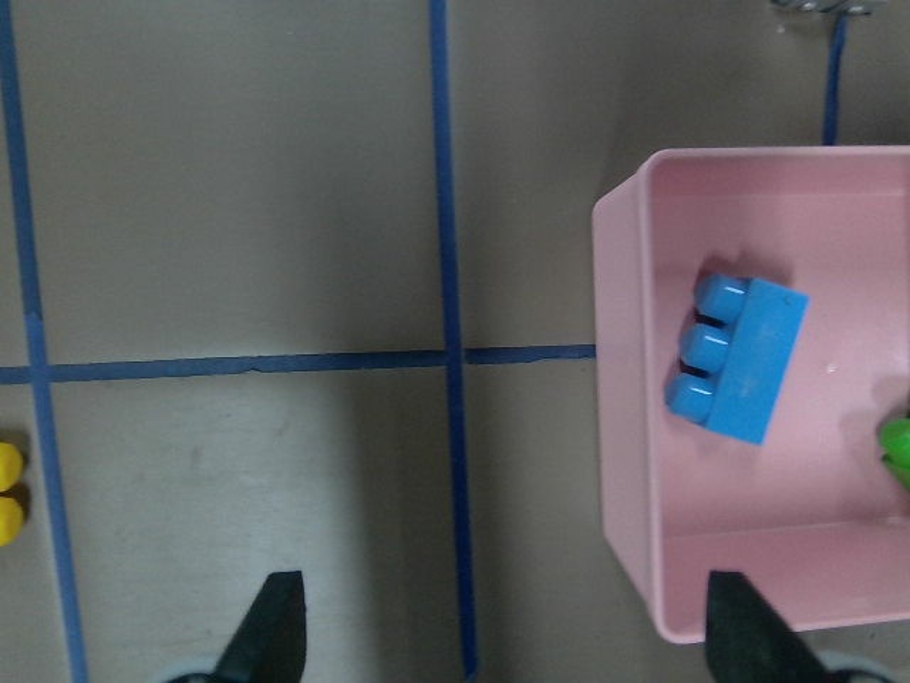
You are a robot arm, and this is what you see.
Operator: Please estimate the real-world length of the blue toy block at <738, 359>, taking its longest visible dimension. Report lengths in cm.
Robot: It's about 9.5 cm long.
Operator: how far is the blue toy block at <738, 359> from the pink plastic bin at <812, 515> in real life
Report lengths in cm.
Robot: I get 14.7 cm.
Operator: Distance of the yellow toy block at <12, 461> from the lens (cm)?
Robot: Maybe 39.3 cm.
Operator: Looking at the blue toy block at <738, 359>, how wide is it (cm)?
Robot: I'd say 6.3 cm.
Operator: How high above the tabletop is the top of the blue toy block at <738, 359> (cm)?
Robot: It reaches 3.6 cm.
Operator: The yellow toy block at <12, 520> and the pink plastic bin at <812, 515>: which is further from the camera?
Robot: The farther one is the pink plastic bin.
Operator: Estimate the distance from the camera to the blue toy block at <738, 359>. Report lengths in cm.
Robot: 40.5 cm from the camera.
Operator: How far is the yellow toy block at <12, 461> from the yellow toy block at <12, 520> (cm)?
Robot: Roughly 3.5 cm.
